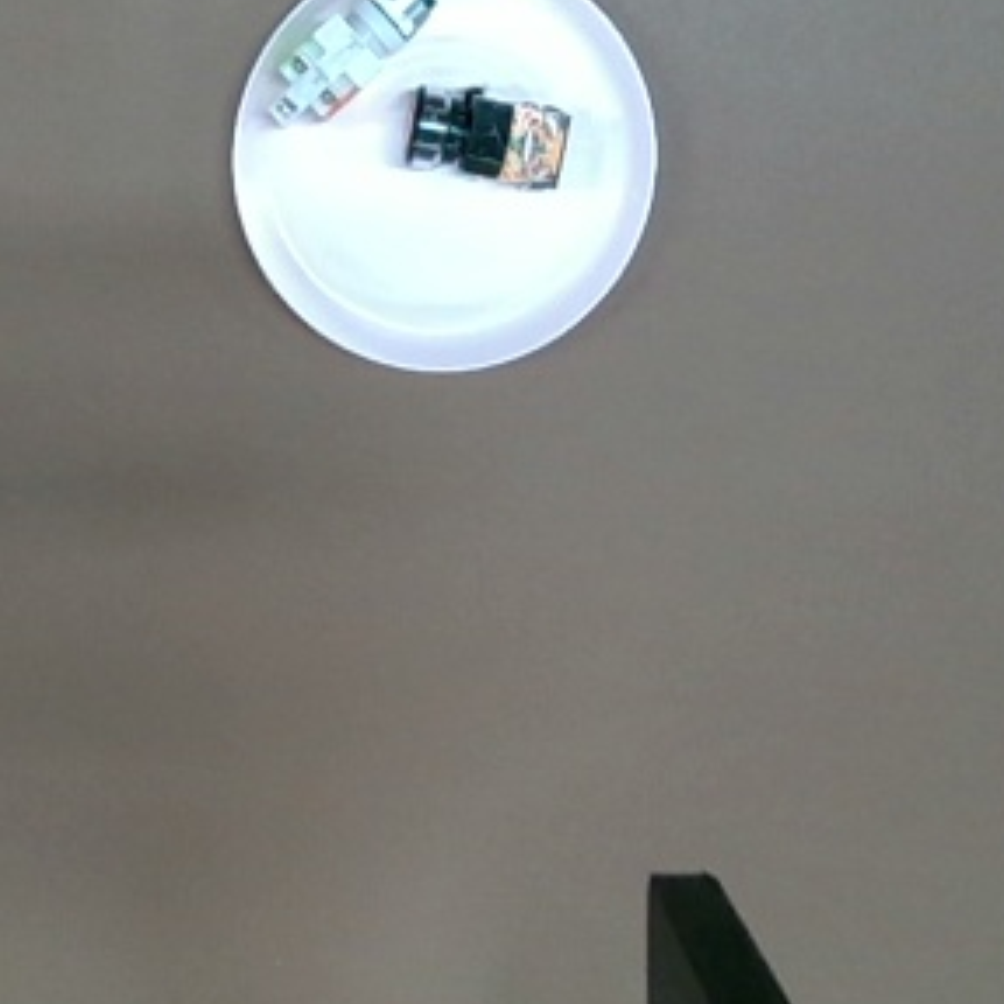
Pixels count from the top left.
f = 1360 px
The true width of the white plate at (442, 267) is 0.183 m.
